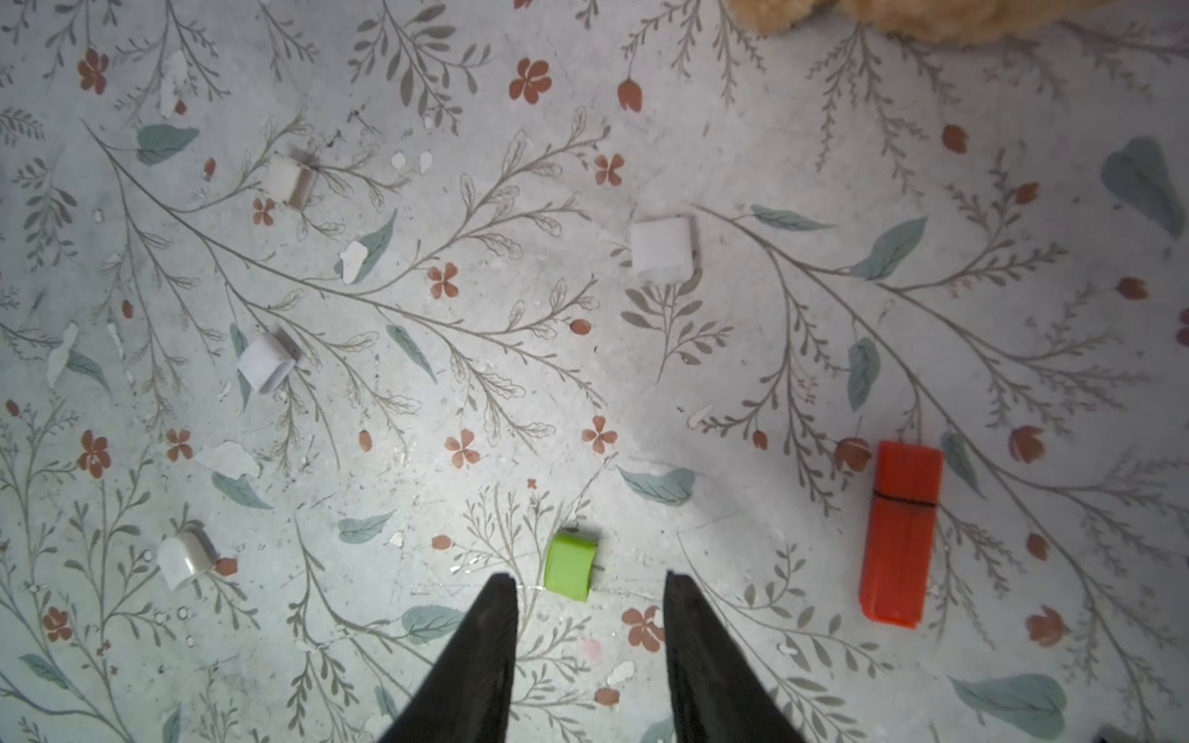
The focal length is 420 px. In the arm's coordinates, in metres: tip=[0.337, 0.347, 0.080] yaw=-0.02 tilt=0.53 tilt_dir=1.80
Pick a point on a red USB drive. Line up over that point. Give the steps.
Red USB drive: pixel (901, 524)
Spot straight below the gripper: (615, 516)
Offset right in the picture ≈ 0.095 m
Offset up in the picture ≈ 0.004 m
Picture right, in the arm's axes = (cos(yaw), sin(yaw)) = (cos(-0.02), sin(-0.02)) = (1.000, -0.020)
Picture up, in the arm's axes = (-sin(yaw), cos(yaw)) = (0.020, 1.000)
Move = offset right × picture right + offset up × picture up = 0.095 × (1.000, -0.020) + 0.004 × (0.020, 1.000) = (0.095, 0.002) m
Target = tip + move = (0.337, 0.347) + (0.095, 0.002) = (0.432, 0.349) m
Distance to move = √(0.095² + 0.002²) = 0.095 m
Lined up to begin with (within 0.02 m)? 0.095 ≥ 0.02, so no
